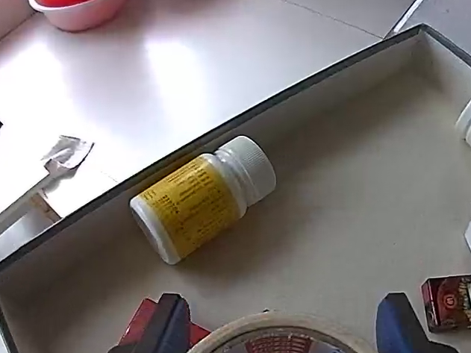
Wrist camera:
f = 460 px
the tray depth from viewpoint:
9.3 inches
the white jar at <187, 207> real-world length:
2.5 inches
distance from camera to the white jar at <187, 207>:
7.5 inches
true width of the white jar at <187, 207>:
1.3 inches
